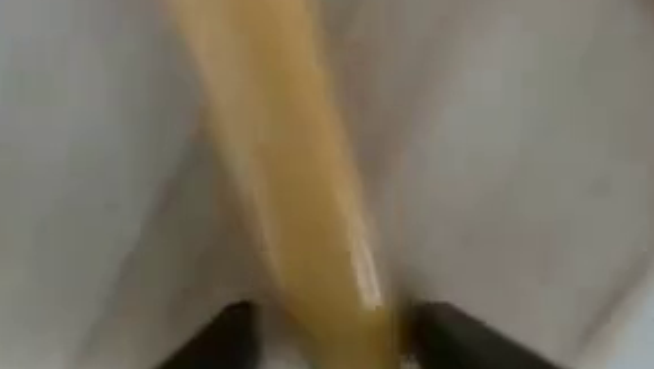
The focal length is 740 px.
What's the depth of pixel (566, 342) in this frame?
101 mm.
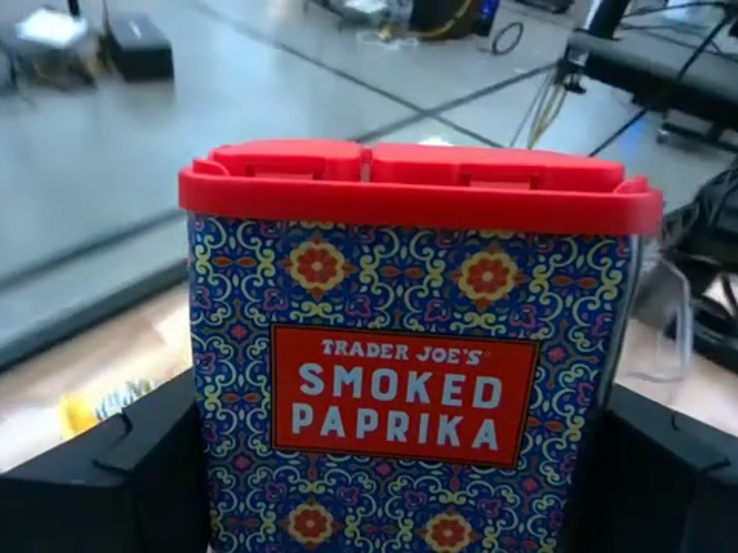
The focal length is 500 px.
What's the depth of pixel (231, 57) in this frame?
3412 mm.
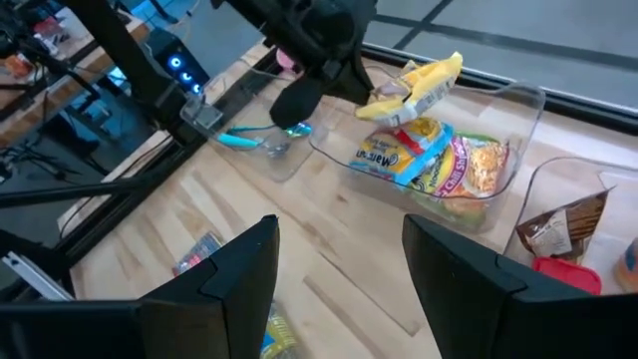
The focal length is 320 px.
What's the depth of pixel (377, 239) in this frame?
440 mm.
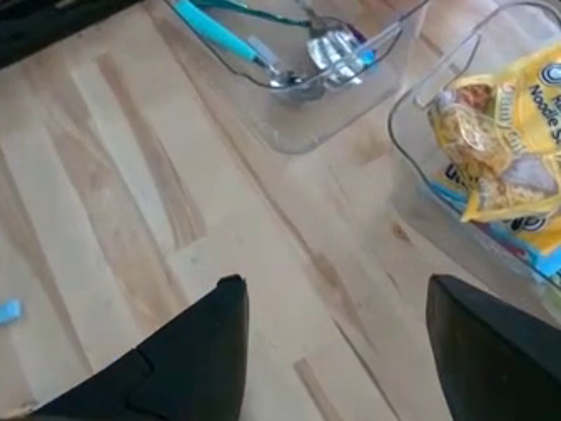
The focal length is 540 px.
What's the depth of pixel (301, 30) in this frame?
538 mm.
